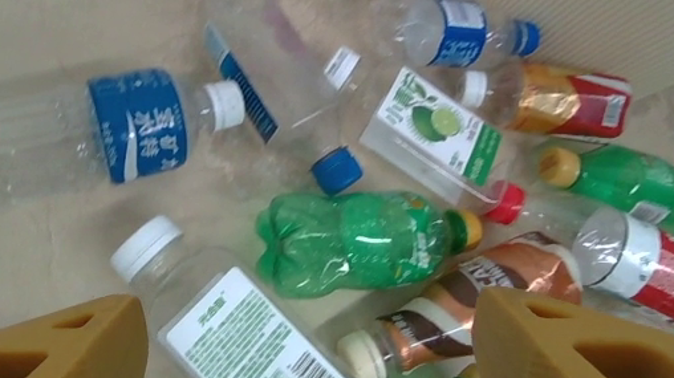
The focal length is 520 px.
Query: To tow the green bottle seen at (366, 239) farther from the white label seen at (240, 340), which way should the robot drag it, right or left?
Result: right
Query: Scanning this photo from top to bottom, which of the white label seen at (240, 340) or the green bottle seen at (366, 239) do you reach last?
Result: the white label
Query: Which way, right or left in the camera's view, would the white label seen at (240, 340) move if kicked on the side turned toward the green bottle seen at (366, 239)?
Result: left
